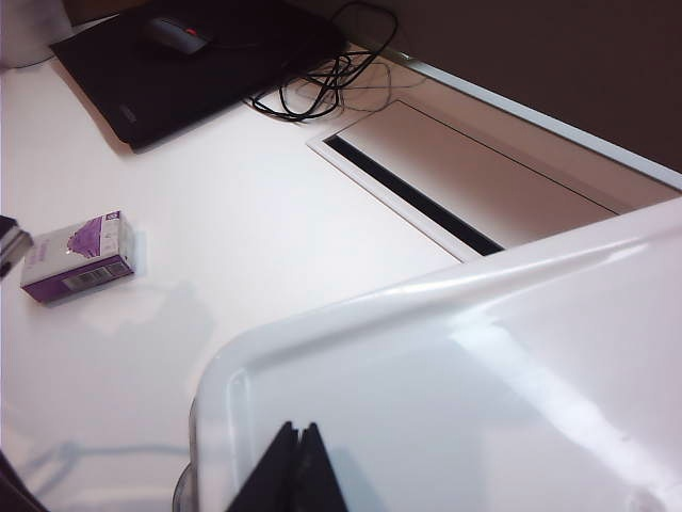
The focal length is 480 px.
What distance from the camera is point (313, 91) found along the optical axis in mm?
510

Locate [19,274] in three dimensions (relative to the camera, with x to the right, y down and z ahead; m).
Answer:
(-0.265, 0.016, 0.394)

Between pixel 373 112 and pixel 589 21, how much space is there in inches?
8.11

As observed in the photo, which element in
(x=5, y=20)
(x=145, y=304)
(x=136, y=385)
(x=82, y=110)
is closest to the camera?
(x=136, y=385)

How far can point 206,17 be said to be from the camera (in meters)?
0.626

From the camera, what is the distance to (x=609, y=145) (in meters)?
0.388

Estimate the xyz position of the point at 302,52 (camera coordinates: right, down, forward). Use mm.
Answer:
(-49, -218, 526)

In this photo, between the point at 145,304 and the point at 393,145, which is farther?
the point at 393,145

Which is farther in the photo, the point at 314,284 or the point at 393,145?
the point at 393,145

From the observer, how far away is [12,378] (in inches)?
12.89

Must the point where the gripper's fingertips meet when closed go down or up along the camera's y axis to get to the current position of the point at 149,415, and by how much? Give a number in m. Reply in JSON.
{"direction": "down", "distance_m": 0.060}

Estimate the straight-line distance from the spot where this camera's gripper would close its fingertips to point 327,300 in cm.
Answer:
23.7

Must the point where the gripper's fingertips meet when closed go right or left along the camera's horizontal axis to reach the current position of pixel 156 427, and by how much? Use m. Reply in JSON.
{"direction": "left", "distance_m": 0.104}

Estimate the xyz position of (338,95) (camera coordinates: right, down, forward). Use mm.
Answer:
(-9, -162, 495)

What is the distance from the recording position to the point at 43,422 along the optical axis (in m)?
0.301

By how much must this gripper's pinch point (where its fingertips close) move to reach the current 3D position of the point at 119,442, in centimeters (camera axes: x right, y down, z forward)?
(-12.4, 7.3, 19.0)

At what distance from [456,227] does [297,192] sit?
0.138m

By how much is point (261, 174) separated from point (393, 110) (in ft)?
0.474

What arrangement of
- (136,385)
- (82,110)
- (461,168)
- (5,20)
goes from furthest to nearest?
(5,20)
(82,110)
(461,168)
(136,385)

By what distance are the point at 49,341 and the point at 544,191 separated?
37.7 centimetres

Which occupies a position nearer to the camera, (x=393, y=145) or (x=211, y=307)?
(x=211, y=307)

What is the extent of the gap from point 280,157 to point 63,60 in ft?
1.255

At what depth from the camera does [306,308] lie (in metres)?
0.330

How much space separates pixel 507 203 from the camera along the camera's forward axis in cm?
36.8

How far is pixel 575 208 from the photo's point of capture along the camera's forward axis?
355 mm

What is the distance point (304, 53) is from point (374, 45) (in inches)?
3.01

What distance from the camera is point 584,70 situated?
1.117ft
